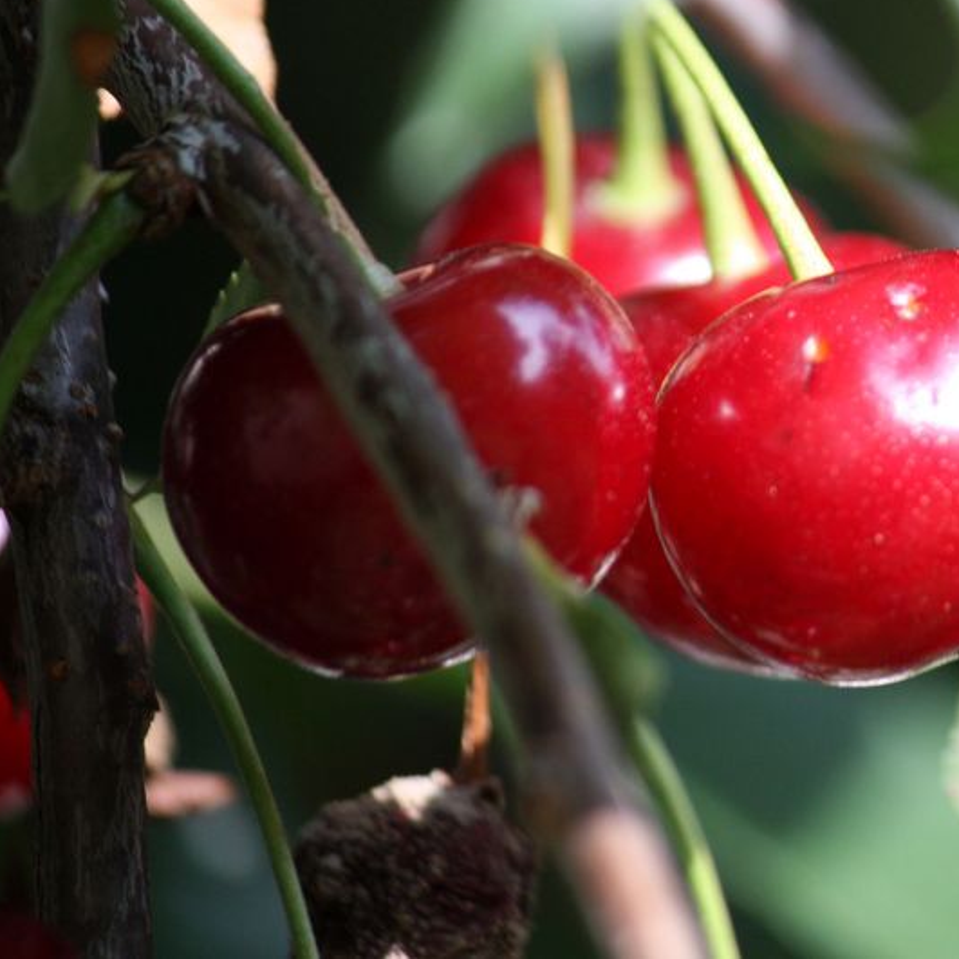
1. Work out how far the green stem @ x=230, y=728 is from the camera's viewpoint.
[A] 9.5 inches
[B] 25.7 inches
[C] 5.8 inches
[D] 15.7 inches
C
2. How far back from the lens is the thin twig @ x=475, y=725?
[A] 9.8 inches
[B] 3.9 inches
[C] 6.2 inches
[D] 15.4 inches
C
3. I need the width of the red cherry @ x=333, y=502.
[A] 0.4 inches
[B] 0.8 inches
B
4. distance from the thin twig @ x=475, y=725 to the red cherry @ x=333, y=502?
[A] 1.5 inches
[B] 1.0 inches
B
